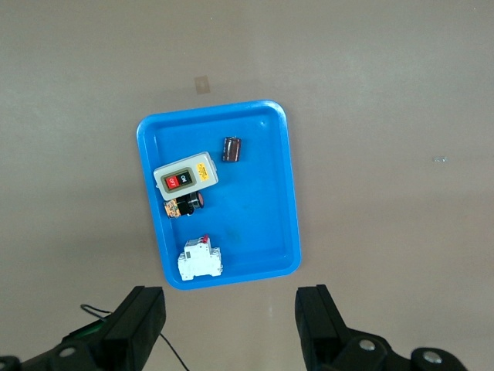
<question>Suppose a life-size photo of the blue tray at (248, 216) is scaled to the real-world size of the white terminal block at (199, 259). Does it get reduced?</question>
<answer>yes</answer>
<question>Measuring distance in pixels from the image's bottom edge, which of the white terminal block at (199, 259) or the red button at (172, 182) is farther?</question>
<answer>the red button</answer>
